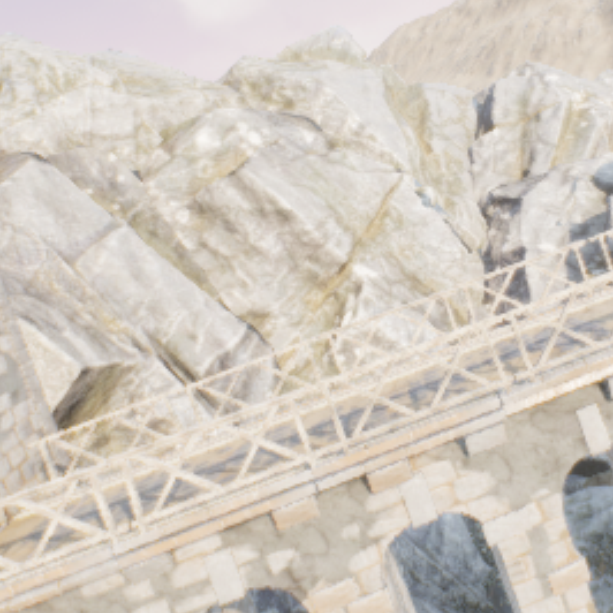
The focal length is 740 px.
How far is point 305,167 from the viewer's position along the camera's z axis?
29063 millimetres

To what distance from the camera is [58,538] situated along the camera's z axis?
44.5 ft

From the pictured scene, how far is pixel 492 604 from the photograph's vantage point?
20.4 m

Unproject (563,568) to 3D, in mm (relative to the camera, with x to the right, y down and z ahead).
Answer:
(4077, 4030, 11681)

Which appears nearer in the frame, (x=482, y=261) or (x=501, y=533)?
(x=501, y=533)

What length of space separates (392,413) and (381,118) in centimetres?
2171

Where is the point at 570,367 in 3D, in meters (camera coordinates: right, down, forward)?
(4.11, 0.92, 11.13)

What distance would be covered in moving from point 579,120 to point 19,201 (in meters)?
22.6

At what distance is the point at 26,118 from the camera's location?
25679mm

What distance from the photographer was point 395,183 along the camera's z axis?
97.8 feet

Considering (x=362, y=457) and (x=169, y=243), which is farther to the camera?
(x=169, y=243)

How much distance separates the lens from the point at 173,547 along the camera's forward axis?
38.4 ft

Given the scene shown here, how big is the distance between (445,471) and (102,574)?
16.9 feet

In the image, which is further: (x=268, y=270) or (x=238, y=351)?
(x=268, y=270)

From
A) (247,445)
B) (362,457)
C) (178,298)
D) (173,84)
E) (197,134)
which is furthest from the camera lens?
(173,84)

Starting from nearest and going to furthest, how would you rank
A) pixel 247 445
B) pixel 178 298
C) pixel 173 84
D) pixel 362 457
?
pixel 362 457
pixel 247 445
pixel 178 298
pixel 173 84

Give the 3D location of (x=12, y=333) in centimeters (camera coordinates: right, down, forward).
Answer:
(-637, 42, 1804)

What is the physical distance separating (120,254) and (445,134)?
16.7 m

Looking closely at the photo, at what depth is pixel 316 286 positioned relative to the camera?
27.3 m

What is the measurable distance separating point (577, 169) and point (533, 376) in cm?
2048

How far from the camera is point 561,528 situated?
38.3ft

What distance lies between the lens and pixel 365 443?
11.8 meters

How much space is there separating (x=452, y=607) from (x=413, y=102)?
76.6ft
